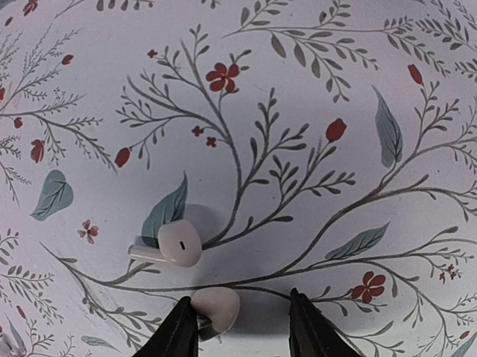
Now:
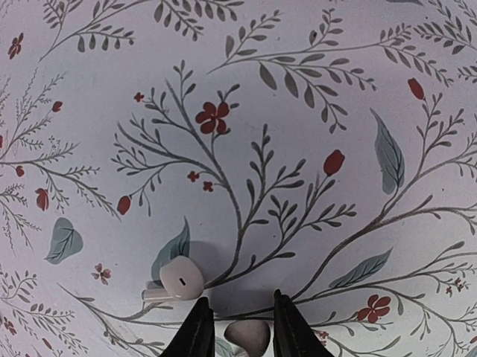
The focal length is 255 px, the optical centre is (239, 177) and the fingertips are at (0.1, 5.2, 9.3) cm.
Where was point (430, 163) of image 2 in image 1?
[427, 144]
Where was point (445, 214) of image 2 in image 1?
[440, 196]
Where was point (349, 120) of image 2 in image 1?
[352, 93]
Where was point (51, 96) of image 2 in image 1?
[62, 50]
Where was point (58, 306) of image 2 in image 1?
[37, 269]
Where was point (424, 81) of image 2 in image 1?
[423, 68]
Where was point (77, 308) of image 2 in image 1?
[58, 270]
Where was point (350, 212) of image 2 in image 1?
[350, 180]
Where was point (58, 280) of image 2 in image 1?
[41, 238]
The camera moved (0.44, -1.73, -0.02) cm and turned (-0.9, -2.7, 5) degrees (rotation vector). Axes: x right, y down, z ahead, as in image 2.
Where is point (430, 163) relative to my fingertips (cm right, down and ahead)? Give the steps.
Match in image 1: (427, 144)
Lens distortion: too large to triangulate
Depth ≈ 8.5 cm
Right of the camera ≈ 7.9 cm
Down from the camera ≈ -0.5 cm
From the fingertips = (right, down, depth) - fingertips = (7.9, -0.5, 8.5) - (0.1, 5.2, 9.3) = (7.8, -5.7, -0.8) cm
Between the fingers? no
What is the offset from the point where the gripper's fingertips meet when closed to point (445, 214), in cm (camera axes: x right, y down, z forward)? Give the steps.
Match in image 1: (440, 196)
Lens distortion: too large to triangulate
Depth ≈ 8.5 cm
Right of the camera ≈ 9.0 cm
Down from the camera ≈ 1.7 cm
From the fingertips = (right, down, depth) - fingertips = (9.0, 1.7, 8.5) - (0.1, 5.2, 9.3) = (8.9, -3.5, -0.8) cm
Between the fingers? no
